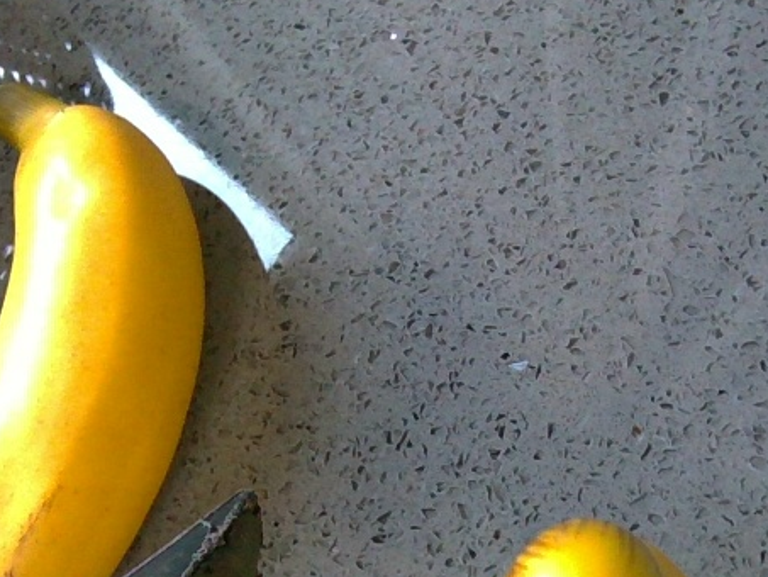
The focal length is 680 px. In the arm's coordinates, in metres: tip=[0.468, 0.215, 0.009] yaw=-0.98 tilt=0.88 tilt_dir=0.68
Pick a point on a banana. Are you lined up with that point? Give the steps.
Banana: pixel (61, 445)
Where the gripper would land if lowered straight down: (545, 547)
Error right in the picture ≈ -0.096 m
Error up in the picture ≈ 0.016 m
Picture right, in the arm's axes = (cos(yaw), sin(yaw)) = (cos(-0.98), sin(-0.98)) = (0.557, -0.830)
Picture up, in the arm's axes = (-sin(yaw), cos(yaw)) = (0.830, 0.557)
Move = error right × picture right + error up × picture up = -0.096 × (0.557, -0.830) + 0.016 × (0.830, 0.557) = (-0.040, 0.089) m
Target = tip + move = (0.468, 0.215) + (-0.040, 0.089) = (0.428, 0.304) m
Length of the move = √((-0.040)² + 0.089²) = 0.098 m
Lined up (within 0.02 m)? 0.098 ≥ 0.02, so no
